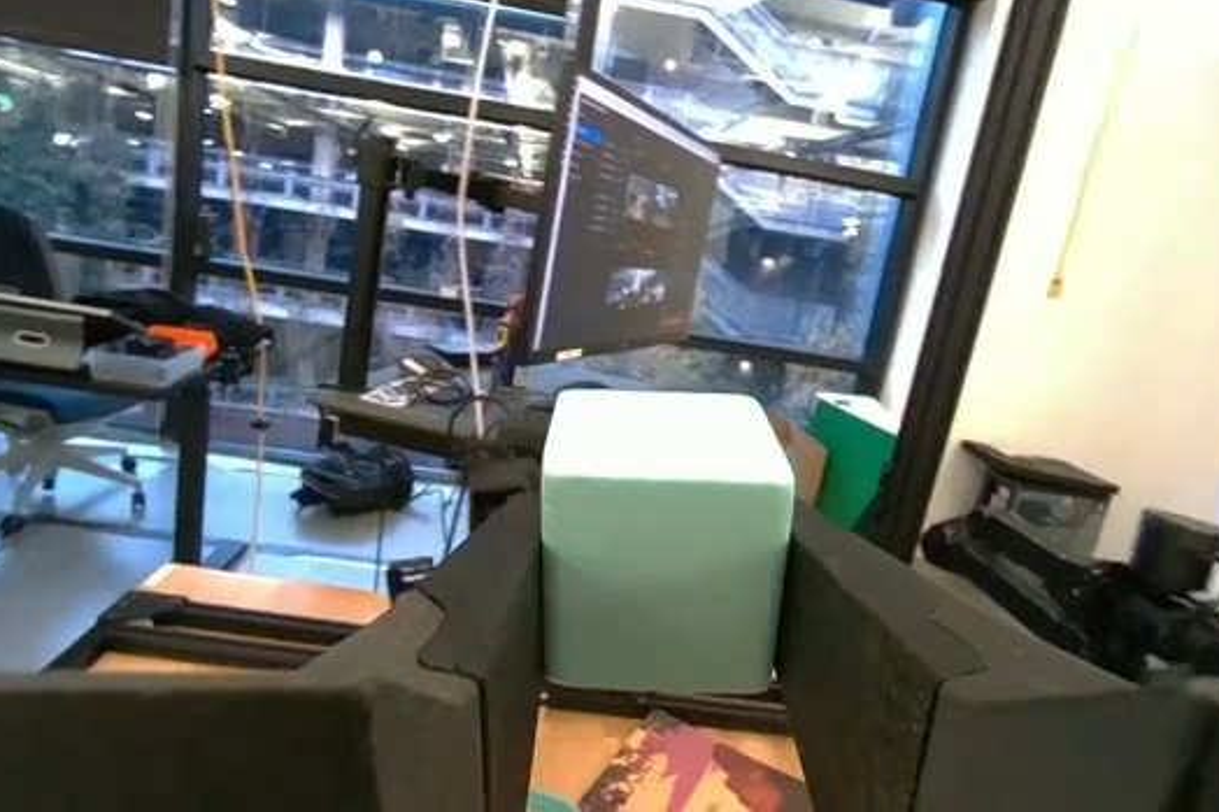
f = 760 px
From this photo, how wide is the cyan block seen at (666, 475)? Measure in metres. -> 0.029 m
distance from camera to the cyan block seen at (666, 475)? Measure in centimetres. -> 8.8 cm
